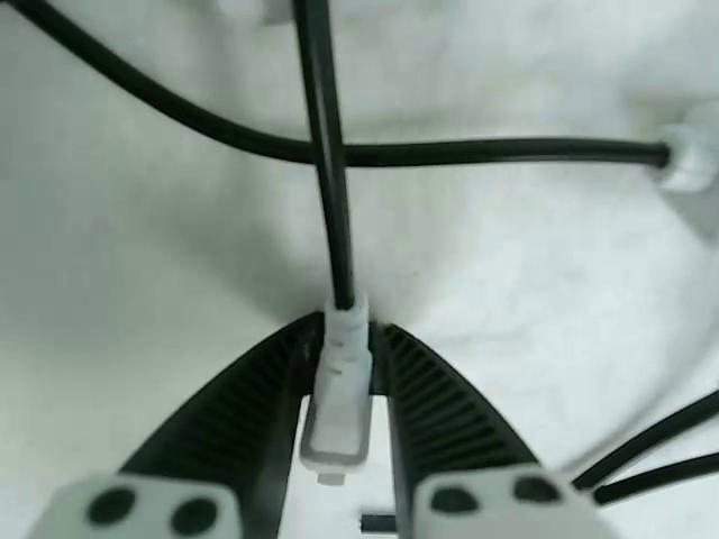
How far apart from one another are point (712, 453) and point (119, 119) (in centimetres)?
16.3

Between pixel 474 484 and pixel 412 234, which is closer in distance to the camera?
pixel 474 484

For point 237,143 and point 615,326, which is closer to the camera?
point 237,143

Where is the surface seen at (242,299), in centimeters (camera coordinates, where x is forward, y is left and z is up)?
(12.0, 2.6, -0.9)

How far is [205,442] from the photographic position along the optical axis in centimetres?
8.5

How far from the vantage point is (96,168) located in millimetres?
104

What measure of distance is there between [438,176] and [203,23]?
0.169 feet

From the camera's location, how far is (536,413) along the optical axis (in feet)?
0.442

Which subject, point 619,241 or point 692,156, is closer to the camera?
point 692,156

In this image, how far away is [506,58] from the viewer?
0.300 feet

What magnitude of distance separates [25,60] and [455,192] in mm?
85

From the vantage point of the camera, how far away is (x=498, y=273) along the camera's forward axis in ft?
0.374

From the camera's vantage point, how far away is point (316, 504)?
157 mm

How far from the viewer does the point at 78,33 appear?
9.0 cm

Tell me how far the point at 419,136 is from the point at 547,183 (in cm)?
2.8

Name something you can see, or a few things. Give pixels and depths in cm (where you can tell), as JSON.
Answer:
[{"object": "black cord", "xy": [327, 168]}, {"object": "white two-prong plug", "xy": [338, 393], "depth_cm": 11.1}]

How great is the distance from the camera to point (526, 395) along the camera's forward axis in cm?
13.2

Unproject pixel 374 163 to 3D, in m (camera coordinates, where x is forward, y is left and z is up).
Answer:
(0.098, -0.004, 0.019)
